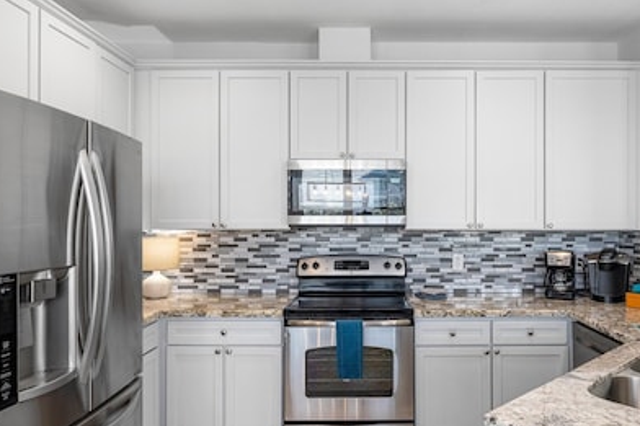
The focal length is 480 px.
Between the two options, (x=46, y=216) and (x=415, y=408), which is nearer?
(x=46, y=216)

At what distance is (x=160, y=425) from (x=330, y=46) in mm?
2537

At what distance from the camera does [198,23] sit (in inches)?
129

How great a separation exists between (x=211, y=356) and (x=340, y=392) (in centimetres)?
79

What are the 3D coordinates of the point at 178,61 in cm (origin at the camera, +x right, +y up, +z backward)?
(-86, 95, -327)

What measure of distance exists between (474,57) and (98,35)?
7.61ft

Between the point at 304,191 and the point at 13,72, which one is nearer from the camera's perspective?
the point at 13,72

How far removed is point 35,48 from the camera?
2430 mm

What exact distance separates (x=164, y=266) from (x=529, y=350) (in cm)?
235

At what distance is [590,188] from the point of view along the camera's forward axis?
292 centimetres

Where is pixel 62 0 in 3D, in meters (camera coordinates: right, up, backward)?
(-1.44, 1.21, -3.11)

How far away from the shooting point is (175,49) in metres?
3.64

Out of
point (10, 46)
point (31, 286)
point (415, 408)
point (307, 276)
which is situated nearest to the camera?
point (31, 286)

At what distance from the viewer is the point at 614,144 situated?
2.90m

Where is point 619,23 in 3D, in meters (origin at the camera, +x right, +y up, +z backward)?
(1.91, 1.21, -2.88)

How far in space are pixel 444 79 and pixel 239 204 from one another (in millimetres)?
1547

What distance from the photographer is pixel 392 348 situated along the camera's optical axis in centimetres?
269

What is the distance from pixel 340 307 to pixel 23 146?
1.85 metres

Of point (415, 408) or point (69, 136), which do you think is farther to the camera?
point (415, 408)

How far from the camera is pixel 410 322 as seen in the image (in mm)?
2699

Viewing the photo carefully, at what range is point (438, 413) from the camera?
272 centimetres

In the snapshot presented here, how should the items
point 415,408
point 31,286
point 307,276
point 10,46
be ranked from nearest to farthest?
point 31,286, point 10,46, point 415,408, point 307,276

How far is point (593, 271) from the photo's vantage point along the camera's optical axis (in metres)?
2.88
